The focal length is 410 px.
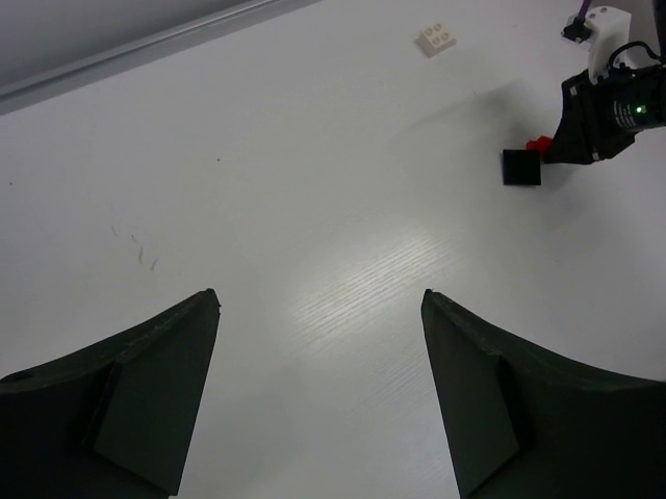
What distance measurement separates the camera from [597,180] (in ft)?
1.817

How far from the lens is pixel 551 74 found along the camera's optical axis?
1.928ft

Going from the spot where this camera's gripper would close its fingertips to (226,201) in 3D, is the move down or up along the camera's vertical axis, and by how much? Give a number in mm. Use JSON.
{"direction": "up", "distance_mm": 74}

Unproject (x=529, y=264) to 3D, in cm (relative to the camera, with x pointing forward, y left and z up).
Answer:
(50.5, -23.9, -1.8)

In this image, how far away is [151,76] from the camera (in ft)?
1.602

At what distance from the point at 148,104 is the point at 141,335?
45.9 centimetres

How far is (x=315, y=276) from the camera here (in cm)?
45.8

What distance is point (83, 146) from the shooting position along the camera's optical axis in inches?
17.85

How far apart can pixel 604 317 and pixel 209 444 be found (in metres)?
0.483

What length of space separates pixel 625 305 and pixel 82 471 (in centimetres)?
60.6

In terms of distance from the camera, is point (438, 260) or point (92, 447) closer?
point (92, 447)

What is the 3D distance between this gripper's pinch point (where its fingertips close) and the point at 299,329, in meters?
0.301

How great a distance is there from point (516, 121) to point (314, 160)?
0.289 metres

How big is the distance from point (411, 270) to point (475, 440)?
38.6cm

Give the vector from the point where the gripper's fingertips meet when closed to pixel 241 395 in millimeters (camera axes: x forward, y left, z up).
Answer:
(266, 90, -130)

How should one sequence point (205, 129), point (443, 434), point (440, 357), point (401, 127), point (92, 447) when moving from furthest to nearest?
point (401, 127) > point (205, 129) > point (443, 434) > point (440, 357) > point (92, 447)

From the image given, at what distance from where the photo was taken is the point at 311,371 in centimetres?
43.2

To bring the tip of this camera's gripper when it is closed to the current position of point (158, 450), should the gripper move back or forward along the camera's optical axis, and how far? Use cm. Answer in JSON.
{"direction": "back", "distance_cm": 4.9}

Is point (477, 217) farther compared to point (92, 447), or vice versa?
point (477, 217)

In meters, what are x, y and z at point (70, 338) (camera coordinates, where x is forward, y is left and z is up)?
(0.402, 0.266, -0.088)

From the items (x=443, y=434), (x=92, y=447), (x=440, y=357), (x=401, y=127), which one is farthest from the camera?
(x=401, y=127)

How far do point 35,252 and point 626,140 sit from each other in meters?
0.653

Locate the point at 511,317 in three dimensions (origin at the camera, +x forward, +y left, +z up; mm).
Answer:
(484, -208, -81)

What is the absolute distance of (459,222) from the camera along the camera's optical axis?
50.4 cm

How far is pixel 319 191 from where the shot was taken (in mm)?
485

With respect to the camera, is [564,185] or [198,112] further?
[564,185]

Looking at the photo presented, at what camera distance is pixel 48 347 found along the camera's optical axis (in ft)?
1.302
